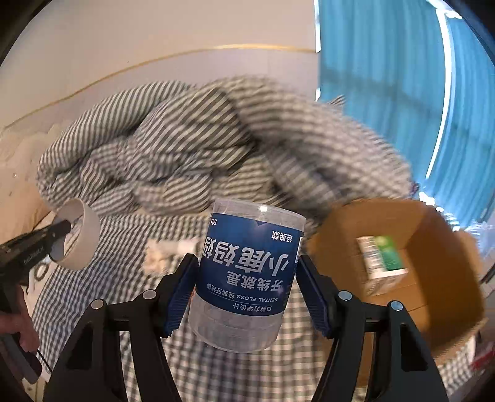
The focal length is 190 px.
The blue label at column 250, row 257 is roughly 5 cm across.
